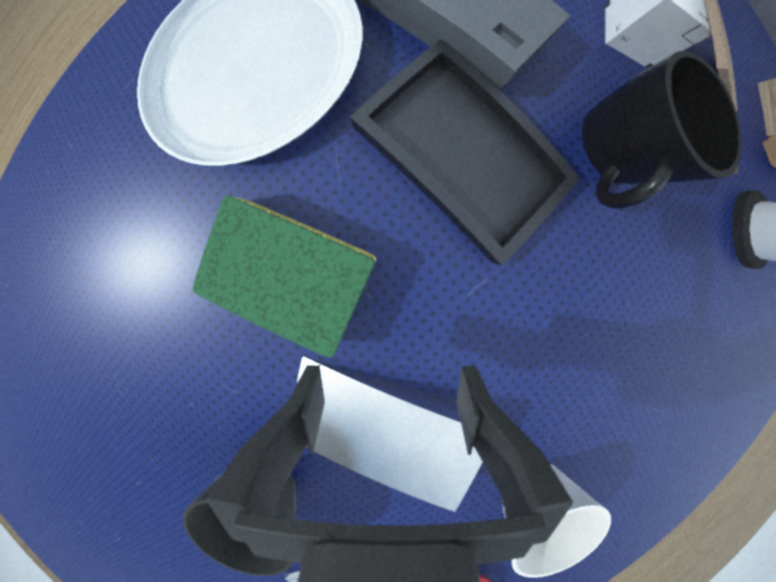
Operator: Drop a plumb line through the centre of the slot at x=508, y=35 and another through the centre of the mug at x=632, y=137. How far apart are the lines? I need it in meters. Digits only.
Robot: 0.122
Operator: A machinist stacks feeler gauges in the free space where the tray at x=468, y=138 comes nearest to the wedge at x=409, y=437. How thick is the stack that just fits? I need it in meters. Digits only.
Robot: 0.107
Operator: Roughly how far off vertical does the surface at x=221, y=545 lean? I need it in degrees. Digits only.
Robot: 10
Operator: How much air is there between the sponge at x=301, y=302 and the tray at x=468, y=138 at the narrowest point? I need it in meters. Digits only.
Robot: 0.055
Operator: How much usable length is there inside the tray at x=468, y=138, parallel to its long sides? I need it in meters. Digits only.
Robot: 0.121
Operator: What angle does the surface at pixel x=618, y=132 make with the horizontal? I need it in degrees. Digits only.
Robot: 87
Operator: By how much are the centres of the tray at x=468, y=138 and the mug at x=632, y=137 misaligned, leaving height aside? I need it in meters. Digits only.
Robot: 0.136
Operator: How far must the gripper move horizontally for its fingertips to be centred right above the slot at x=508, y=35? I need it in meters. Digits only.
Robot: 0.218
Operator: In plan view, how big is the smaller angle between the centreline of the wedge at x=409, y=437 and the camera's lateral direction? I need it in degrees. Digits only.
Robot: 17
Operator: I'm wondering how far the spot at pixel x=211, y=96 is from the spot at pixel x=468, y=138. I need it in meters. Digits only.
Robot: 0.194
